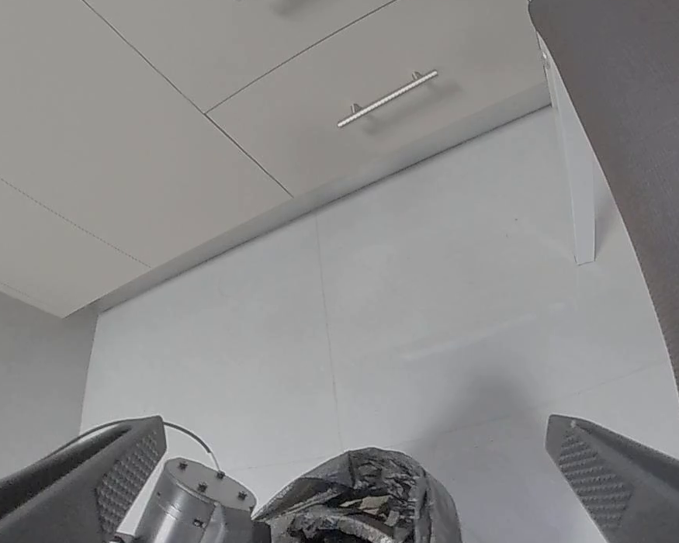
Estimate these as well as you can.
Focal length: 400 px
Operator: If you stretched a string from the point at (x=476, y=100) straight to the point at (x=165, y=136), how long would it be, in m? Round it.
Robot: 0.46
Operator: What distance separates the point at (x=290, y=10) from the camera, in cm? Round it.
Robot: 40
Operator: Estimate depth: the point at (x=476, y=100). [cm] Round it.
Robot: 54
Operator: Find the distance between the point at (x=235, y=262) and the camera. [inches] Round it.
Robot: 34
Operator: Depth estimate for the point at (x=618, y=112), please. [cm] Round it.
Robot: 12
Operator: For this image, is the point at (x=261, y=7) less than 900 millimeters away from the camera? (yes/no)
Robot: yes
